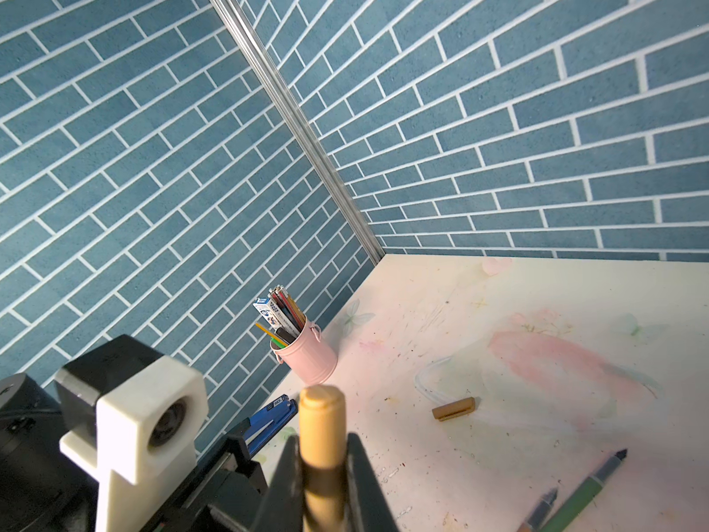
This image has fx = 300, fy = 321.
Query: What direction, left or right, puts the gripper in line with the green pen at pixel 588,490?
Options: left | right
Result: right
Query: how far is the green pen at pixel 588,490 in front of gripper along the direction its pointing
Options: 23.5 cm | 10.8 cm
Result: 10.8 cm
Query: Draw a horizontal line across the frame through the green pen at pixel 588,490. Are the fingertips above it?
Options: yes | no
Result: yes
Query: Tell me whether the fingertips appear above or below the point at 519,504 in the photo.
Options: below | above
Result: above
